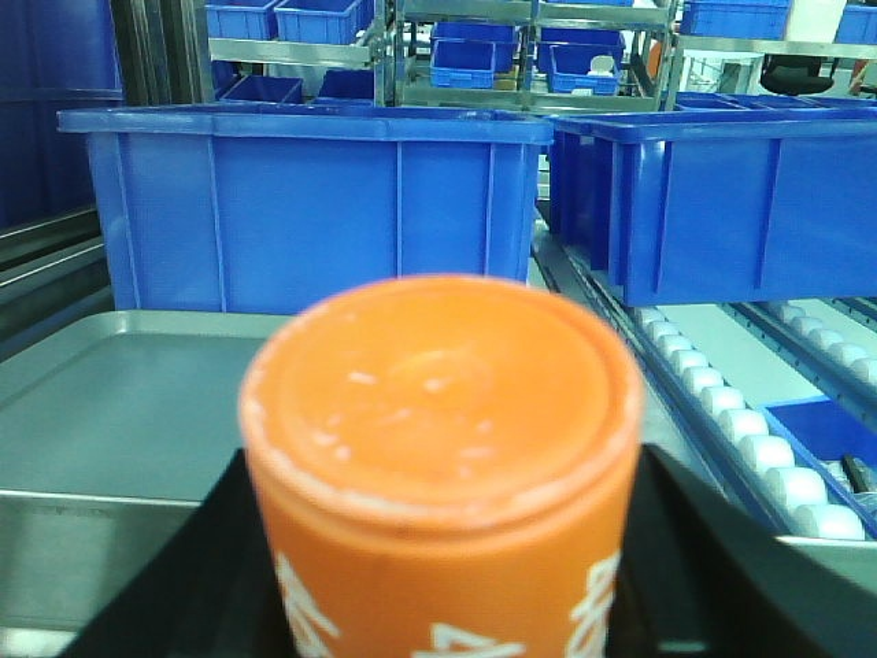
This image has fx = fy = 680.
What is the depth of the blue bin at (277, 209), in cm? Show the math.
True size ≈ 32.4 cm
Edges: (99, 209), (533, 209)
Size in pixels = 533 - 99 = 434 px
Depth = focal length · true size / size in pixels = 680 · 32.4 / 434 = 50.8 cm
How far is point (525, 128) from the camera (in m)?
0.473
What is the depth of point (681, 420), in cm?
47.0
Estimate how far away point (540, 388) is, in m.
0.077
